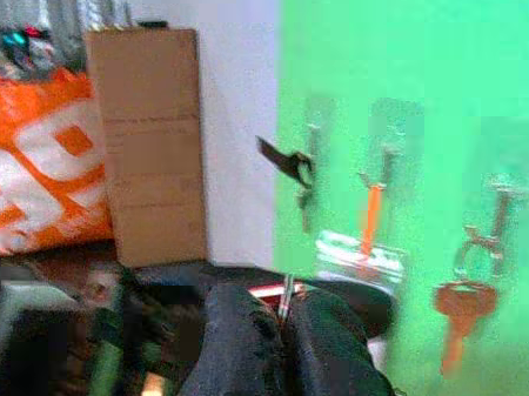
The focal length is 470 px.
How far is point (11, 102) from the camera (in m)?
0.83
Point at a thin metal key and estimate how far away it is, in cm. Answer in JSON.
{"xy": [464, 301], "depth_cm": 21.2}
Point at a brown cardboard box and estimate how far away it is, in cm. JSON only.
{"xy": [151, 214], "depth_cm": 84.4}
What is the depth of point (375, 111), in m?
0.27
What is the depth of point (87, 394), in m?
0.12
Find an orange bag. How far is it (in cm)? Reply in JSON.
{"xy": [28, 149], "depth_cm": 84.8}
